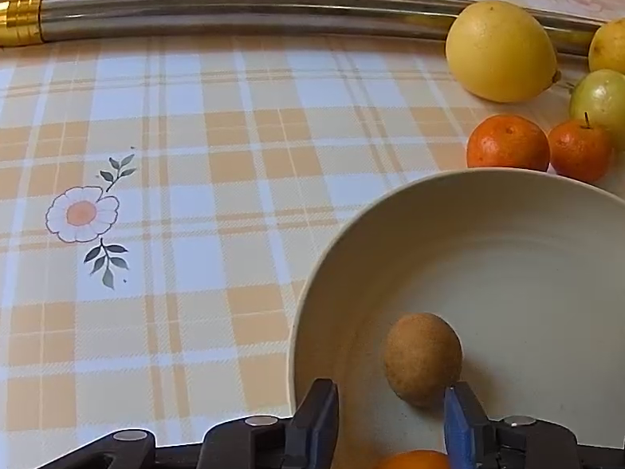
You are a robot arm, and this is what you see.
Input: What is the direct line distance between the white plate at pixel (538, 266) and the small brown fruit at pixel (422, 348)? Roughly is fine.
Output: Around 8 centimeters, point to point.
